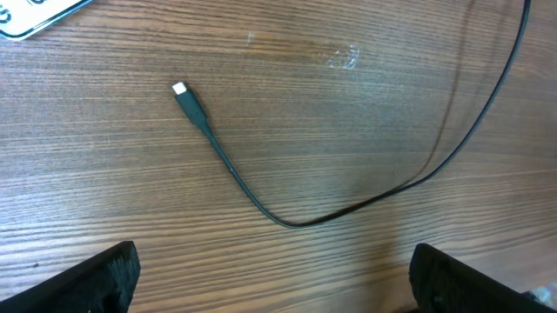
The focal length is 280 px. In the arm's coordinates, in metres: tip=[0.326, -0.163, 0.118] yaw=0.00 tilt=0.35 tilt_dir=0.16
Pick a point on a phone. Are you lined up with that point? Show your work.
Phone: at (28, 16)
Going straight down, the gripper lands at: (217, 137)
Offset right in the picture ~ -0.093 m
Offset up in the picture ~ 0.079 m
Picture right, in the arm's axes = (cos(yaw), sin(yaw)) = (cos(0.00), sin(0.00)) = (1.000, 0.000)
Picture up, in the arm's axes = (-sin(yaw), cos(yaw)) = (0.000, 1.000)
Move = offset right * picture right + offset up * picture up = -0.093 * (1.000, 0.000) + 0.079 * (0.000, 1.000) = (-0.093, 0.079) m
New position = tip + move = (0.326, -0.163) + (-0.093, 0.079) = (0.233, -0.084) m
Distance to move = sqrt((-0.093)**2 + 0.079**2) = 0.122 m
Lined up (within 0.02 m)? 0.122 >= 0.02, so no
